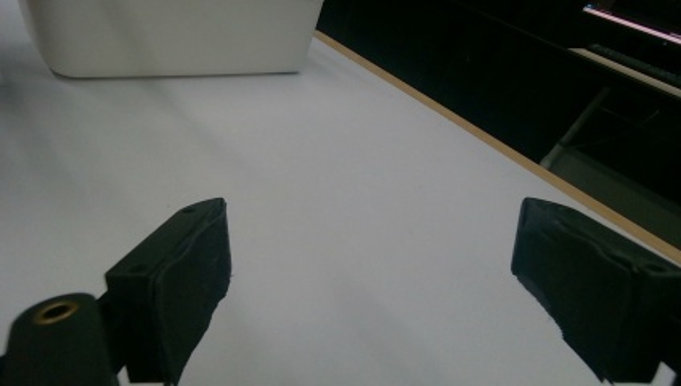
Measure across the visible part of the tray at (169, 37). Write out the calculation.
True size ≈ 25.8 cm
Opposite edges: (34, 39), (310, 39)
Size in pixels = 310 - 34 = 276 px
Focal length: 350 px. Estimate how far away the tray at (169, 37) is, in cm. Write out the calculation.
Distance from the camera = focal length * true size / size in pixels = 350 * 25.8 / 276 = 32.7 cm
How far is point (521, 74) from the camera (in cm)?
177.3
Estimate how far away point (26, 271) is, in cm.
16.3
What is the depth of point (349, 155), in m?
0.332
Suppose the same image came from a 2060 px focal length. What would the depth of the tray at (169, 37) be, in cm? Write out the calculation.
Distance from the camera = focal length * true size / size in pixels = 2060 * 25.8 / 276 = 192.6 cm
